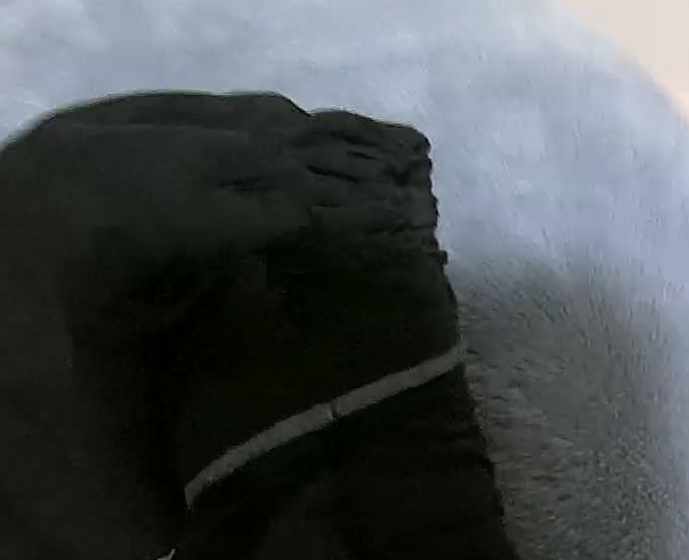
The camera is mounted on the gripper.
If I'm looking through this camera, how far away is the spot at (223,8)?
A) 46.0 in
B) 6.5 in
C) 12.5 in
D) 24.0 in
B)
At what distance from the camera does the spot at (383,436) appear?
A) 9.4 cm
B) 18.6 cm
A)
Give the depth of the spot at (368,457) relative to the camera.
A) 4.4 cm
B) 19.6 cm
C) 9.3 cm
C)
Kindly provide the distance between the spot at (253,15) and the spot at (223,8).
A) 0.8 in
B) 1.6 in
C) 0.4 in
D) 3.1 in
C)
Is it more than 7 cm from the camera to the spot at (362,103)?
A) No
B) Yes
B)
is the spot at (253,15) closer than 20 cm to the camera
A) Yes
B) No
A)
